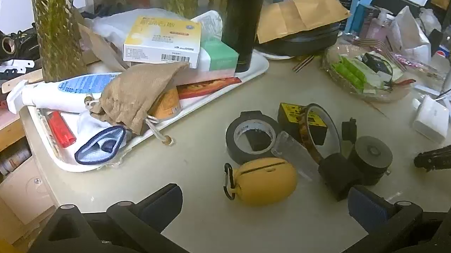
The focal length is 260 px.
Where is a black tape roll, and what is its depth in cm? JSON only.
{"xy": [249, 119], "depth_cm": 34.3}
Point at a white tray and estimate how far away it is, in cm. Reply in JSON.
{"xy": [66, 162], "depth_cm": 23.9}
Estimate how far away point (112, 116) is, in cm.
25.7
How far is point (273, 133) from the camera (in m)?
0.330
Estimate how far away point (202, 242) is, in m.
0.237
